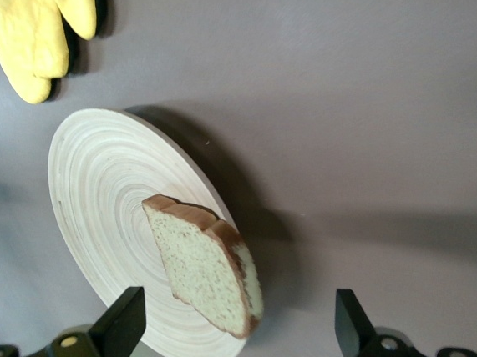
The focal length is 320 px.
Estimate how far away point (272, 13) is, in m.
0.215
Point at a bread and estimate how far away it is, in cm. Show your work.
Location: (207, 260)
Edge pixels: (187, 203), (232, 334)
Size in the image = sqrt((232 - 187)^2 + (334 - 203)^2) = 139 px
Physical size: about 11.5 cm
Distance = focal length * physical size / size in the image = 320 * 11.5 / 139 = 26.5 cm
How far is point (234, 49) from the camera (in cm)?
24.0
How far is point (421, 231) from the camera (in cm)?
21.3
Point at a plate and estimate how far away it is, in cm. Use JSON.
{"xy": [110, 160], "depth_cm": 33.3}
